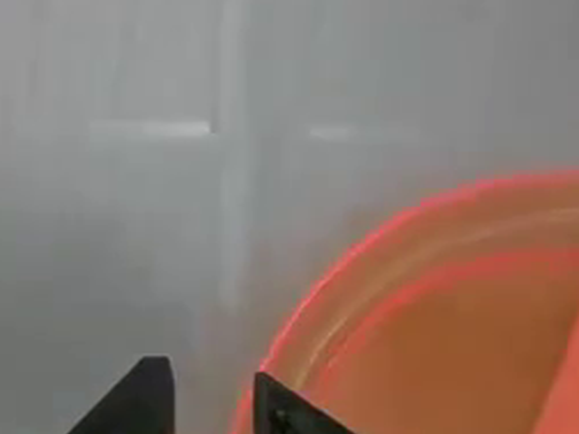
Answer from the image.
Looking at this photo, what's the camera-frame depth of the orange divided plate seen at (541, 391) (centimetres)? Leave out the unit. 18.5
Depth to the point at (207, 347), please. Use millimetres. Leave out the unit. 167
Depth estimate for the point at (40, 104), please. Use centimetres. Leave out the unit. 15.9
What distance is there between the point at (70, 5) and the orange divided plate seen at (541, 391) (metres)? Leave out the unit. 0.139
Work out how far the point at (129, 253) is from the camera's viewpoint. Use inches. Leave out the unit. 6.4
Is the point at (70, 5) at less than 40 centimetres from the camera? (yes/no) Yes
